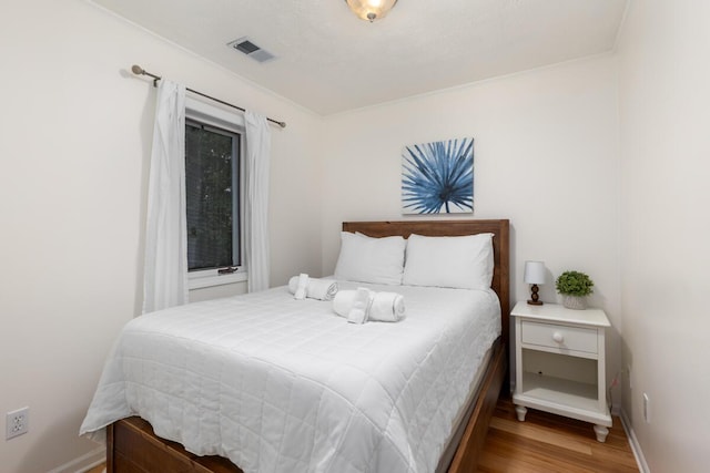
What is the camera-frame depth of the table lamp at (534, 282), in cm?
234.2
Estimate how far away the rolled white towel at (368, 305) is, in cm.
153.9
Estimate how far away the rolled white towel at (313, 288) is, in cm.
207.0
